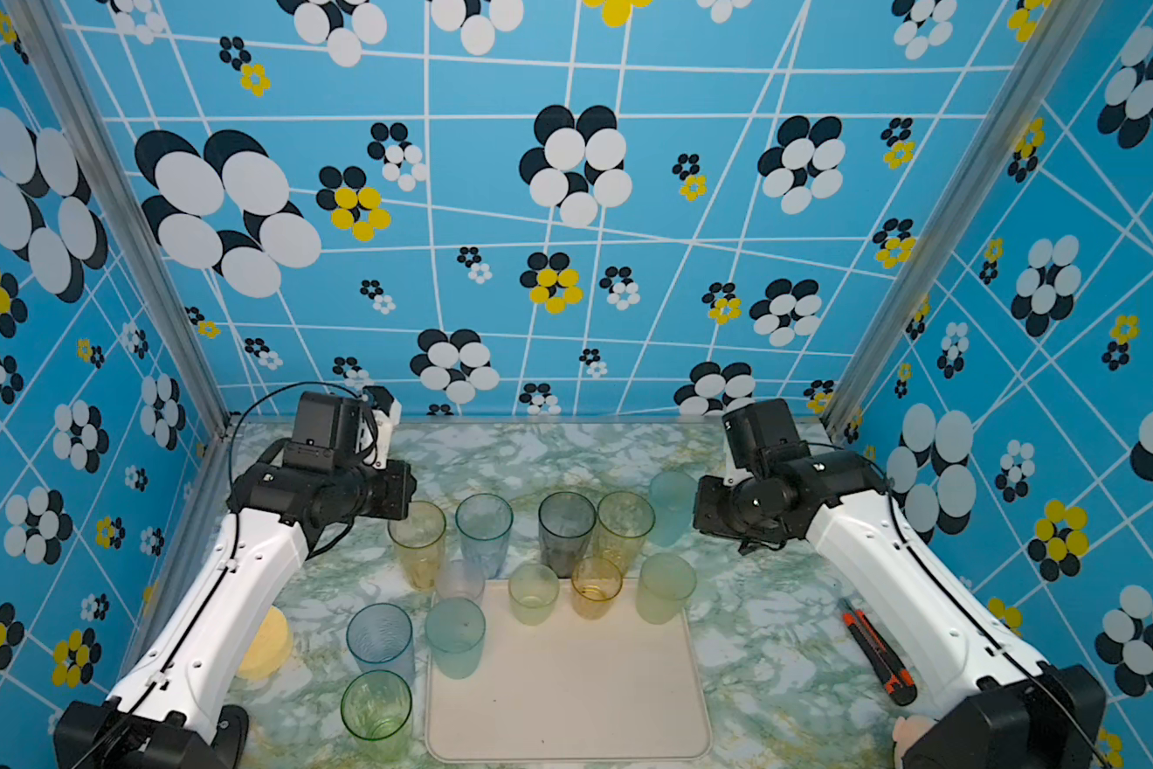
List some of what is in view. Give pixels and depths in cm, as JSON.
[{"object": "green clear glass", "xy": [383, 737], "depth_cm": 72.5}, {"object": "tall blue glass", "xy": [480, 516], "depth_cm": 97.2}, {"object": "yellow round sponge", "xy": [266, 648], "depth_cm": 91.4}, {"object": "tall grey glass", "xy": [567, 517], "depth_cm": 98.3}, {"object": "tall olive yellow glass", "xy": [622, 536], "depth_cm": 90.2}]
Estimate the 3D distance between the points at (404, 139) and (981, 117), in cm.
77.0
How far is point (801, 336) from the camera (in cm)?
112.7
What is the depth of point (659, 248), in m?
1.003
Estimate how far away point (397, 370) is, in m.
1.193
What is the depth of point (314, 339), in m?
1.143
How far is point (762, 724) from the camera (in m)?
0.866
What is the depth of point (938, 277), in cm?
98.0
